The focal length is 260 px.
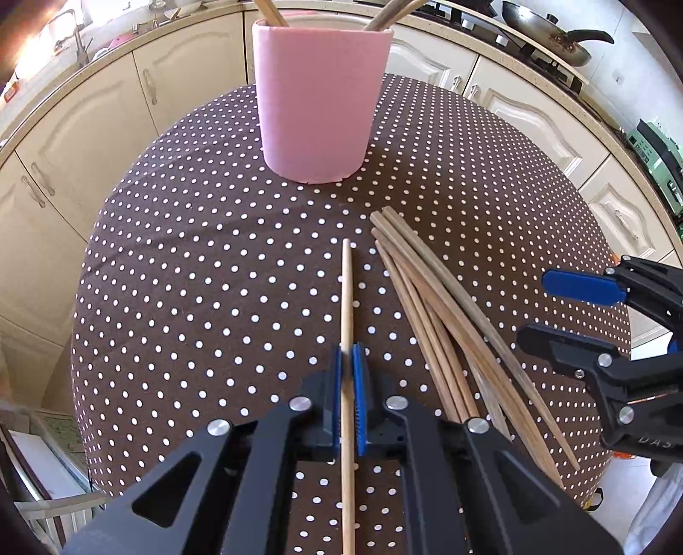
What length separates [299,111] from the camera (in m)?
0.117

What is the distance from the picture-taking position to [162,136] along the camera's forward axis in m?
0.184

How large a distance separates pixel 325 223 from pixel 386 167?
7.5 centimetres

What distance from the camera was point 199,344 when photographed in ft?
0.389

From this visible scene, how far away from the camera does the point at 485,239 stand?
6.74 inches

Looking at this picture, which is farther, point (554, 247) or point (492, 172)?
point (492, 172)

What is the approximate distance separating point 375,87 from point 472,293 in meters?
0.138

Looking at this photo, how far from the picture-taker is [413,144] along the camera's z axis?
0.676 feet

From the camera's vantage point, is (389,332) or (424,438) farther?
(389,332)

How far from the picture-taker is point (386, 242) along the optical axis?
0.152 metres

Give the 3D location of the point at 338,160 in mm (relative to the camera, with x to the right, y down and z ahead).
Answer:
(-3, -80, 156)

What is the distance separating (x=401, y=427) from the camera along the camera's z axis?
0.229ft

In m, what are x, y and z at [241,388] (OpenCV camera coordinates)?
(-0.049, 0.050, 0.114)

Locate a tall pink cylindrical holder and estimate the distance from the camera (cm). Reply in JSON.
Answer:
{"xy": [320, 107], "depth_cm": 11.5}

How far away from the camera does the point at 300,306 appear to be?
134mm

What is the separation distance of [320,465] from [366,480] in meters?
0.025

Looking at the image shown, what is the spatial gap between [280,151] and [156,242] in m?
0.100

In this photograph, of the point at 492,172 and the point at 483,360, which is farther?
the point at 492,172
